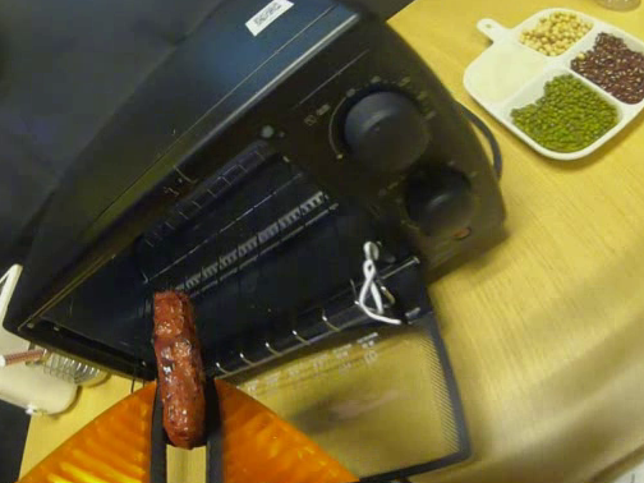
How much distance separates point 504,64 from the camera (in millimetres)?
299

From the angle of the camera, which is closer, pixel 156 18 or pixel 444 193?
pixel 444 193

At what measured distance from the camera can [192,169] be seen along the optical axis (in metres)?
0.165

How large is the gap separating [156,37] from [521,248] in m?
0.533

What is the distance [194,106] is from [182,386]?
0.151m

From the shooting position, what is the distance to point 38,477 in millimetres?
65

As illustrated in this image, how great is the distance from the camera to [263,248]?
338 millimetres

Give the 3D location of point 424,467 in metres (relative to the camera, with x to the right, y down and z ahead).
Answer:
(0.067, 0.132, 0.184)

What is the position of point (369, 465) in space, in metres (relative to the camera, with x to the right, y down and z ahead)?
(0.040, 0.143, 0.205)

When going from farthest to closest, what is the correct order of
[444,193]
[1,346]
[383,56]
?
[1,346]
[444,193]
[383,56]

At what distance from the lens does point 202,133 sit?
0.522 ft

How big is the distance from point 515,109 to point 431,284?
163 millimetres

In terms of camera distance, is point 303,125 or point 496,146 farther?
point 496,146

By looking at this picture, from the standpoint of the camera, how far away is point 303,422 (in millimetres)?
251

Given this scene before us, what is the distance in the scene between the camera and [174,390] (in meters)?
0.103

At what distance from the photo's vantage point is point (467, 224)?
0.718ft

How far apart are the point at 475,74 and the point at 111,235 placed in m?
0.325

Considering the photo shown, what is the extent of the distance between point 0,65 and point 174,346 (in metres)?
0.633

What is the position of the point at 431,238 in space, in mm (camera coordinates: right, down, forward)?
(65, -1, 237)

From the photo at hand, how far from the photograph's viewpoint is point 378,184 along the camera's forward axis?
197 mm

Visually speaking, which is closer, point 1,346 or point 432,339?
point 432,339

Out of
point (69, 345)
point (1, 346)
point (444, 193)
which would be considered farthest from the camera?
point (1, 346)

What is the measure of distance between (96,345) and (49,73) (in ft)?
1.588
